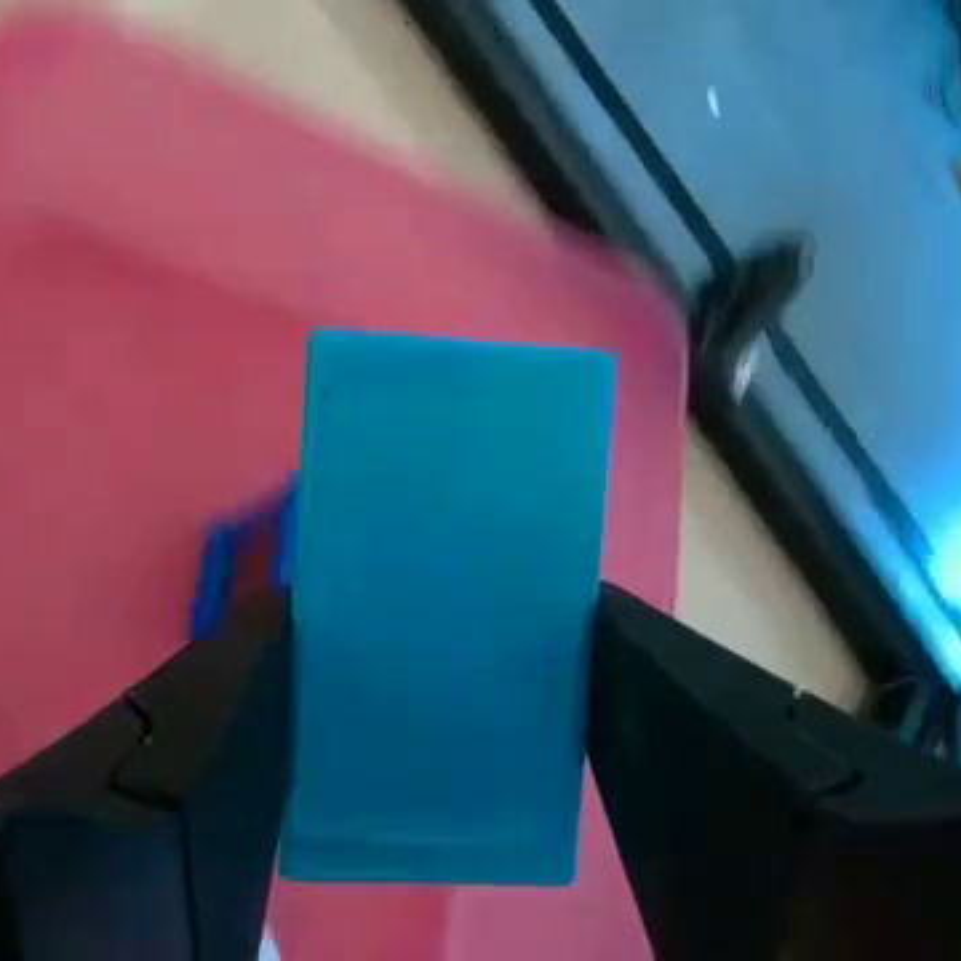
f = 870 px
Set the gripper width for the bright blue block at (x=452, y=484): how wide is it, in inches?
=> 1.2 inches.
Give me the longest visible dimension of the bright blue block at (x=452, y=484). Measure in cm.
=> 5.7 centimeters.
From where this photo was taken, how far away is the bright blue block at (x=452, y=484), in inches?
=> 3.6 inches.
